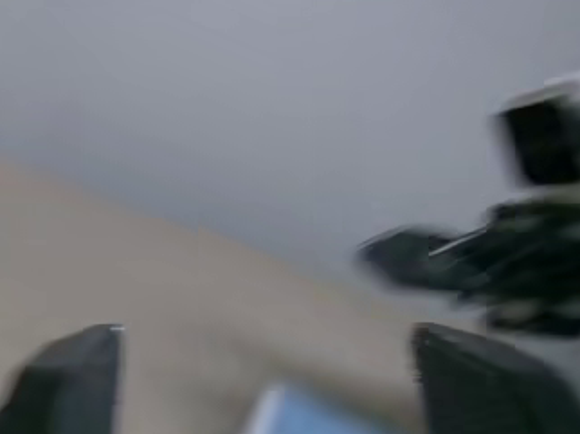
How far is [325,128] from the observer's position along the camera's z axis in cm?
88.4

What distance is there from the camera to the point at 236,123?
901 millimetres

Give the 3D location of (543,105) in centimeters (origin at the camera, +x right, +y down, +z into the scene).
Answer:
(11.3, -5.0, 34.4)

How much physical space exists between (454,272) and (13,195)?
0.534 meters

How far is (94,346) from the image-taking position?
0.288 ft

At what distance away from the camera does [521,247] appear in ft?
1.046

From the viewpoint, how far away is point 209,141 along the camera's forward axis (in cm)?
90.8

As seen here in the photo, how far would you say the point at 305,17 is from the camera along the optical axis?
881 mm

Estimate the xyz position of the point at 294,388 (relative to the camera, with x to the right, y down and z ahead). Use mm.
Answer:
(3, 111, 455)

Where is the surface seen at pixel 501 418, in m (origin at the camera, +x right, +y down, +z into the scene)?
(0.022, 0.022, 0.077)

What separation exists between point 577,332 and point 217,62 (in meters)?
0.636

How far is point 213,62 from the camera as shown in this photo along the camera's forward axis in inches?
35.36

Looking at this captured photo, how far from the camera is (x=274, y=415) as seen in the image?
1.255ft

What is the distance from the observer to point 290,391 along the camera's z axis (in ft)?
1.365

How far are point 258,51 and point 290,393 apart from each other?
567mm
